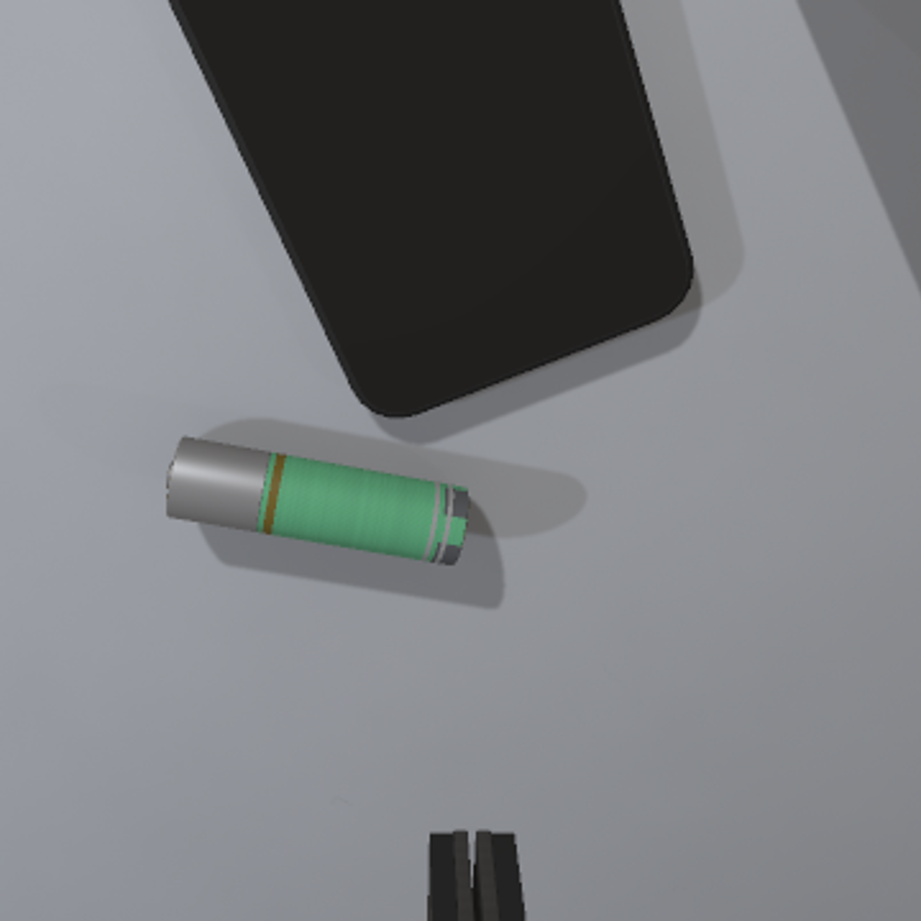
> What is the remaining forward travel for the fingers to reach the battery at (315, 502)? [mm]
85
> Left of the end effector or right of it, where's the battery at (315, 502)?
left
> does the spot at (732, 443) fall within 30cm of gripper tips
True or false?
True
